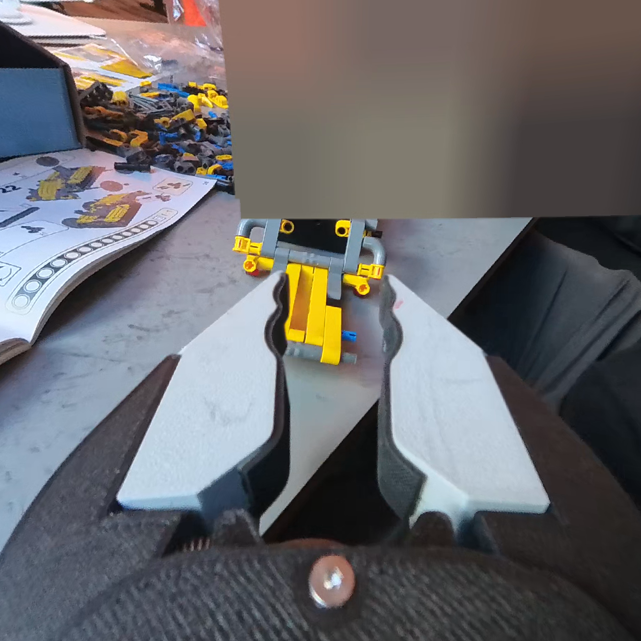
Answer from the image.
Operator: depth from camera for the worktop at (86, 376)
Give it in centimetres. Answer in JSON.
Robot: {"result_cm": 16.2}
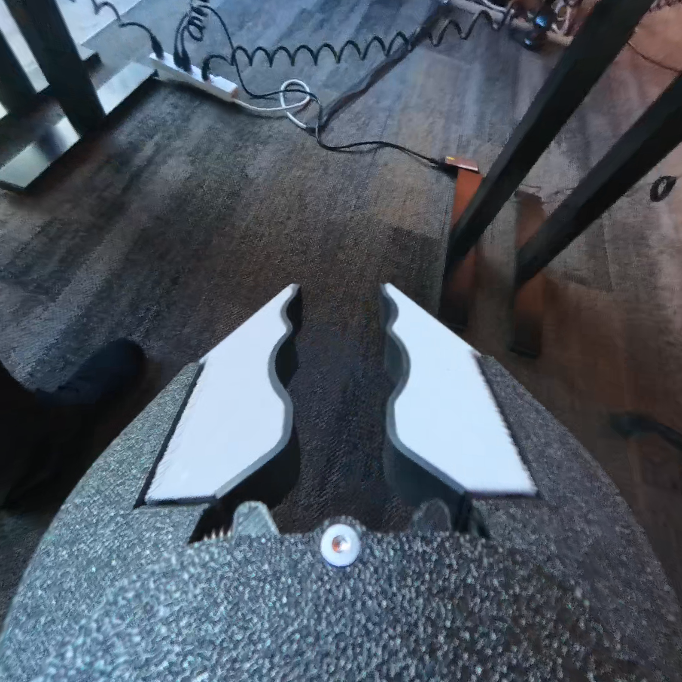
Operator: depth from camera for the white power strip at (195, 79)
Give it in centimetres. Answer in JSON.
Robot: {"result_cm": 99.1}
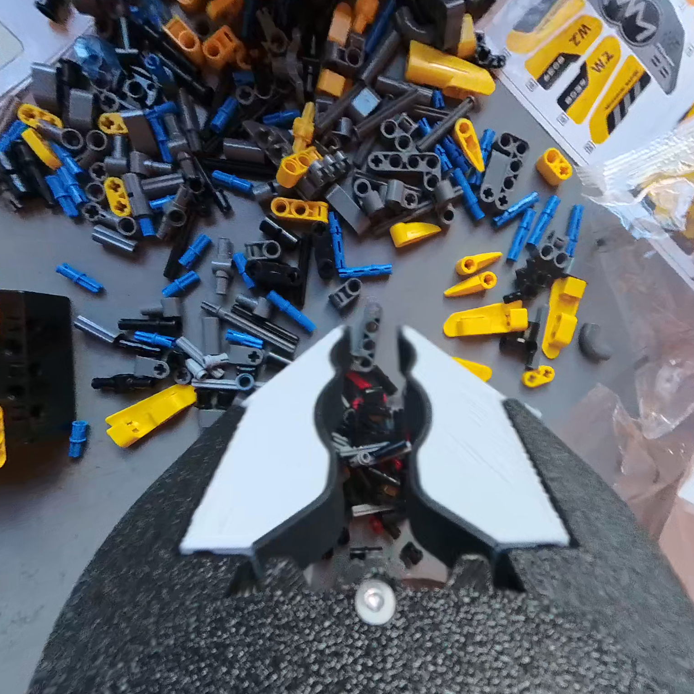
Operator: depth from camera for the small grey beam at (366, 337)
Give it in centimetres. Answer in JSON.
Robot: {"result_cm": 16.8}
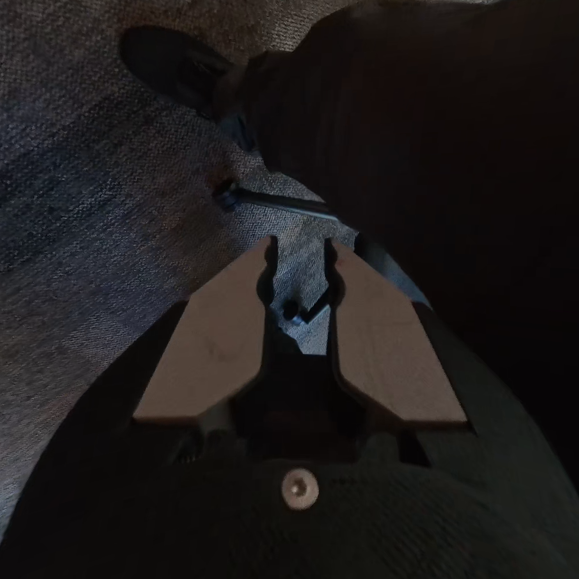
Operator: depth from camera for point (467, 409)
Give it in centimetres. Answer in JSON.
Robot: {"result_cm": 6.6}
